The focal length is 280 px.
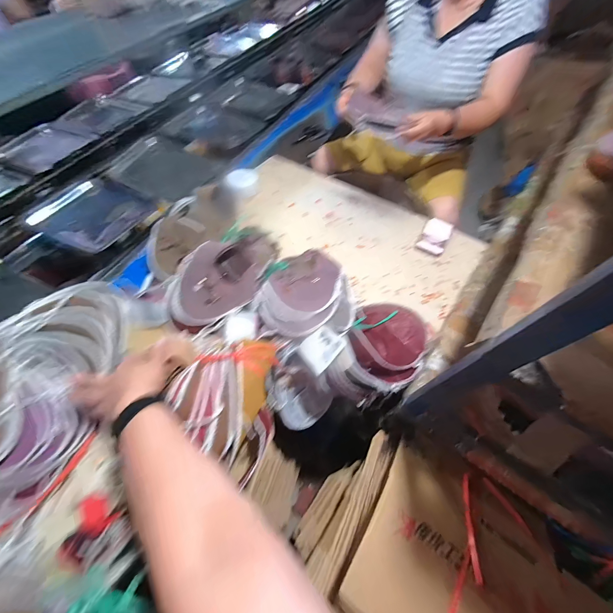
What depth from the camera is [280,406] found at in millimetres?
574

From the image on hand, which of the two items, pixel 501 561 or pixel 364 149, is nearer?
pixel 501 561

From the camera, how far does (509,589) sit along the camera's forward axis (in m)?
0.382

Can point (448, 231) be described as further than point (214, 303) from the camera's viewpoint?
Yes

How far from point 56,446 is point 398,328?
69.6 centimetres

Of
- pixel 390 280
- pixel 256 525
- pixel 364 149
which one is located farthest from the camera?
pixel 364 149

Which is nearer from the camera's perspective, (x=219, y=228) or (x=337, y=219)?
(x=219, y=228)

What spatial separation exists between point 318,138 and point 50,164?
1.052m

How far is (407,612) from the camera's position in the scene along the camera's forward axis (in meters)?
0.351

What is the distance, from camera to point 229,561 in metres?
0.202

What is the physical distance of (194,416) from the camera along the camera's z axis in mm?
400

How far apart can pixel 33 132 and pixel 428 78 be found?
63.21 inches

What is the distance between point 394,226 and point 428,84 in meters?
0.538

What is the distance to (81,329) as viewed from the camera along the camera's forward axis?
0.471 metres

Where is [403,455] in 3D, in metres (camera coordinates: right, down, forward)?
(0.170, 0.260, 0.483)

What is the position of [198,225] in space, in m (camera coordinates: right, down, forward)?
(-0.310, -0.234, 0.798)

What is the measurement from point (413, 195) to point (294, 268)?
0.712 metres

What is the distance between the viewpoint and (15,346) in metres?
0.457

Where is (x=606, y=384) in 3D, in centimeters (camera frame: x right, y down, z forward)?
(30.4, 7.8, 28.0)

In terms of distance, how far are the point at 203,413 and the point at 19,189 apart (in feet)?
3.694

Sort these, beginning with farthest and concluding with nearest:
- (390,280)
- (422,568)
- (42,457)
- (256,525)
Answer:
(390,280) > (42,457) > (422,568) > (256,525)

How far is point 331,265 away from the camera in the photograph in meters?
0.648

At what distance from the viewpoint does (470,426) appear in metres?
0.513
